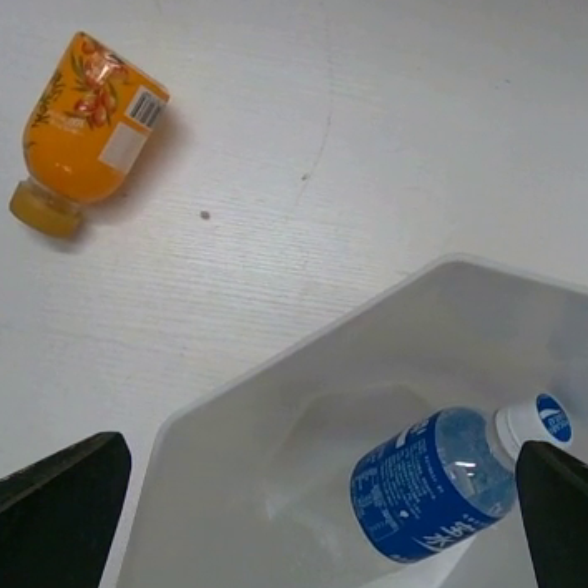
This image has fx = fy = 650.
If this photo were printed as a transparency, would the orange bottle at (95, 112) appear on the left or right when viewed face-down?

right

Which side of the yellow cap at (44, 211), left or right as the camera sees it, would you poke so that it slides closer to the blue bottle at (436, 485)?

left

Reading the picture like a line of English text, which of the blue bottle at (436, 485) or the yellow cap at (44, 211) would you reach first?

the yellow cap

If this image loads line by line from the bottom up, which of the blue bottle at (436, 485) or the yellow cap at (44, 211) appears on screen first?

the blue bottle

